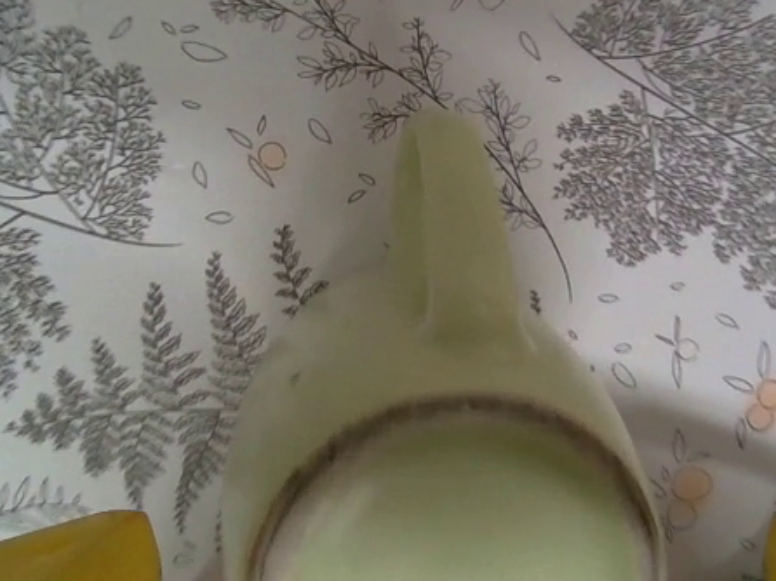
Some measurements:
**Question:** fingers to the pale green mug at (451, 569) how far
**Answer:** 0.005 metres

